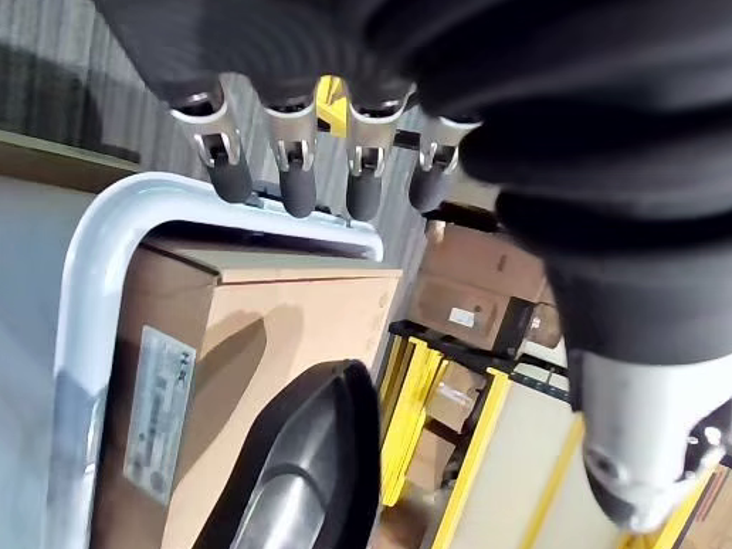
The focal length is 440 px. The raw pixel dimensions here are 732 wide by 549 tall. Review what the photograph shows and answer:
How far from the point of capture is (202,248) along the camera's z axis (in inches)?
10.81

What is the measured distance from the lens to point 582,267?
0.213ft

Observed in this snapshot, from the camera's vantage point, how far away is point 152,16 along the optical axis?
0.235ft

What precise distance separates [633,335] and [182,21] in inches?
3.30

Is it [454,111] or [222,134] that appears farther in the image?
[222,134]

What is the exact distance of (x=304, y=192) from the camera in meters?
0.178

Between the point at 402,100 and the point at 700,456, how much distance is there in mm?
109

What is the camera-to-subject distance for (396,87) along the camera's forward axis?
11.2 cm

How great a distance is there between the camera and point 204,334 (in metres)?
0.245

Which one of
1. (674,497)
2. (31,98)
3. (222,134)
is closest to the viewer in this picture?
(674,497)

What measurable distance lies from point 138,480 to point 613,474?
28.5cm

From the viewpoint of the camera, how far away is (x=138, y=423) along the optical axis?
269 millimetres

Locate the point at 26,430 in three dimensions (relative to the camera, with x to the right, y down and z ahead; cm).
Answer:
(-23.5, 10.8, 28.6)

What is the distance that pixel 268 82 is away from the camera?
9.5cm

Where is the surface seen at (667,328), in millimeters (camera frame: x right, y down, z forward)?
(42, 8, 64)

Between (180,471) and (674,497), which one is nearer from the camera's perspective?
(674,497)

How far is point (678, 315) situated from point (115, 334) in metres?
0.285

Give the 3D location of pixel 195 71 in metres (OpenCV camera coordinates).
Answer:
(-0.032, -0.038, 0.087)

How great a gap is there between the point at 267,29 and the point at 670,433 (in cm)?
9.4

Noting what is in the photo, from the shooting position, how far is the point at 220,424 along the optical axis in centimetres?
28.2

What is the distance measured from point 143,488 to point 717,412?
0.996 ft

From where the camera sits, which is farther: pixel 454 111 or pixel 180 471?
pixel 180 471

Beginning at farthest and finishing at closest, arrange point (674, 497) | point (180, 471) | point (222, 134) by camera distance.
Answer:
1. point (180, 471)
2. point (222, 134)
3. point (674, 497)
